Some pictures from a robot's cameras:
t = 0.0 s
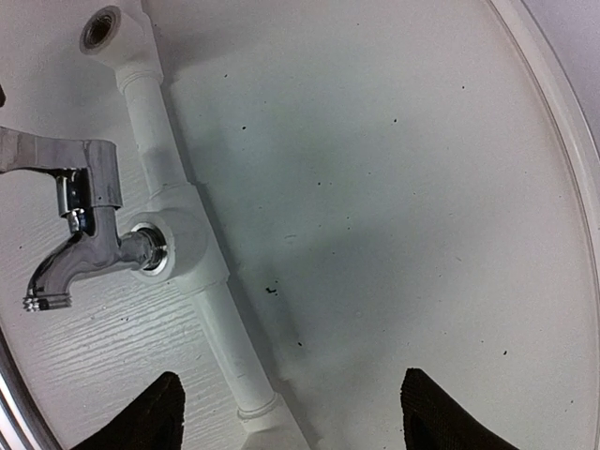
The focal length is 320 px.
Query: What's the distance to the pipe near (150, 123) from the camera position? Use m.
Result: 0.190 meters
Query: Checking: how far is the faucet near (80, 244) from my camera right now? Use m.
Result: 0.108 meters
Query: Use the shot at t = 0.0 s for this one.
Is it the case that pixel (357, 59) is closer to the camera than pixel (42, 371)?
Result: no
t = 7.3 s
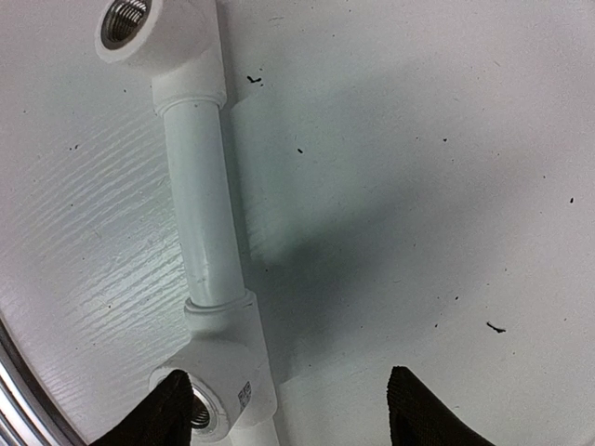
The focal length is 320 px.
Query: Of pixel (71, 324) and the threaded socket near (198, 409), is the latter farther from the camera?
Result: no
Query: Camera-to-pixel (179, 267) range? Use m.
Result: 0.156 meters
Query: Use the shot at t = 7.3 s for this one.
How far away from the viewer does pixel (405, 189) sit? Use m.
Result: 0.162 meters
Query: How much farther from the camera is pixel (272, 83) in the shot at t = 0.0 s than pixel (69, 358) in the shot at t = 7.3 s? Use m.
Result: 0.077 meters
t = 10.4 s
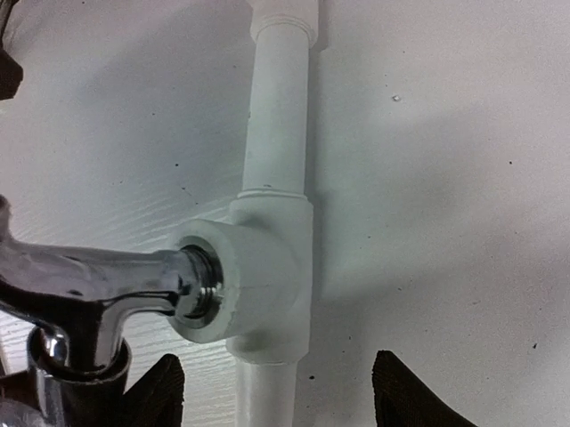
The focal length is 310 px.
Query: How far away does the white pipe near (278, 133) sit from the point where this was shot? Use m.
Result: 0.121 meters
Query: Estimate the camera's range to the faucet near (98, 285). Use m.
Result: 0.057 meters
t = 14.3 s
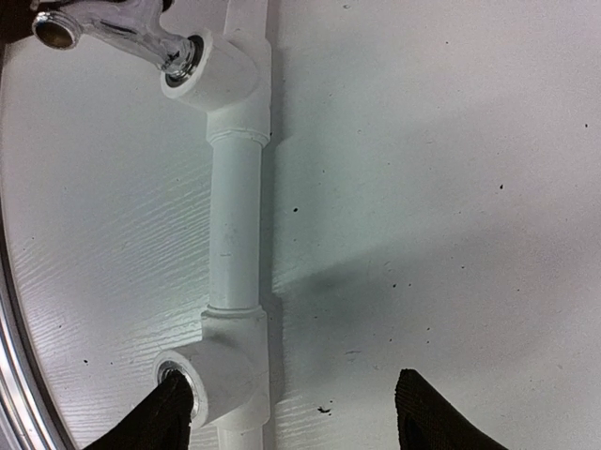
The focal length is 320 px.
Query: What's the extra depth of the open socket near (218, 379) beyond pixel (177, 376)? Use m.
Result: 0.036 meters
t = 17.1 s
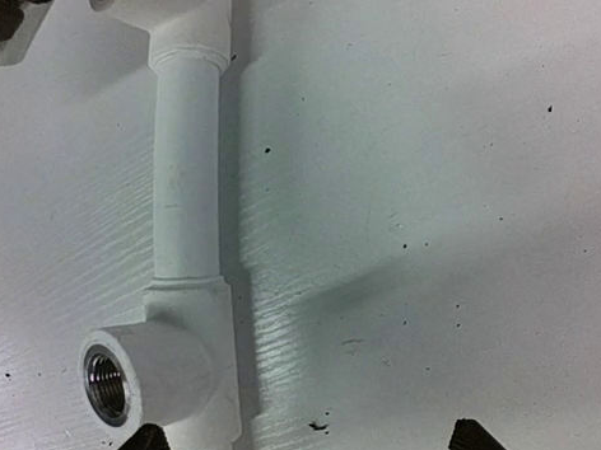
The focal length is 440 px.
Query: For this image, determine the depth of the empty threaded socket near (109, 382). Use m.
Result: 0.126 meters
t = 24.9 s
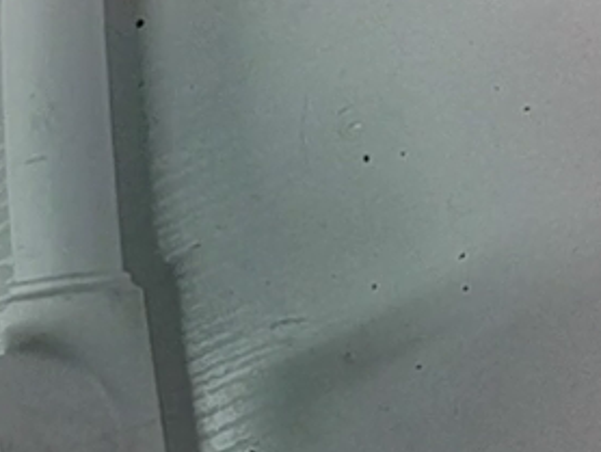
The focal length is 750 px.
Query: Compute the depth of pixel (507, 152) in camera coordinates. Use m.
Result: 0.173 meters
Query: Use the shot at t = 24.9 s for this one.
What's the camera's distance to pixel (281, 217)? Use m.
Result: 0.177 meters
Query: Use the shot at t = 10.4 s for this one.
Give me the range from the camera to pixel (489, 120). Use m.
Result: 0.134 meters
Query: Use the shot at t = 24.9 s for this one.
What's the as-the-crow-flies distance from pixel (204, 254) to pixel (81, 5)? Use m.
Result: 0.066 meters
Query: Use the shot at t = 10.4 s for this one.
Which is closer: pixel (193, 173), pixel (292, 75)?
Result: pixel (292, 75)
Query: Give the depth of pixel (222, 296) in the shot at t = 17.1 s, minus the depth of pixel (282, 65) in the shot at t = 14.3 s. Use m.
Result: -0.029 meters
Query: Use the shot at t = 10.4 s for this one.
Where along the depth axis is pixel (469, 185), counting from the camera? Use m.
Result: 0.131 meters
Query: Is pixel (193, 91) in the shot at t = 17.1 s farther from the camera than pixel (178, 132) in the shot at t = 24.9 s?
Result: no
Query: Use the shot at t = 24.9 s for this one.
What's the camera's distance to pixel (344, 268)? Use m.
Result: 0.175 meters
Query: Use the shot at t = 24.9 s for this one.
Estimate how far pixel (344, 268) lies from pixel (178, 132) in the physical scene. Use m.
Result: 0.053 meters
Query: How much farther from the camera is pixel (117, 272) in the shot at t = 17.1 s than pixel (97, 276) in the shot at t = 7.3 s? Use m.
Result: 0.034 meters
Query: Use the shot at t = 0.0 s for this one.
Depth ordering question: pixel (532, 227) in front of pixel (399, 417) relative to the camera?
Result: no
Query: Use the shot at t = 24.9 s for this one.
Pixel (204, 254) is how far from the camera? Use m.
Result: 0.179 meters
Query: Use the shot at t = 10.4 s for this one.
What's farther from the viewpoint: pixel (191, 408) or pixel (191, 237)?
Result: pixel (191, 408)
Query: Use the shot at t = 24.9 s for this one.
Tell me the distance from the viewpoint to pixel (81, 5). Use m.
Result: 0.164 meters
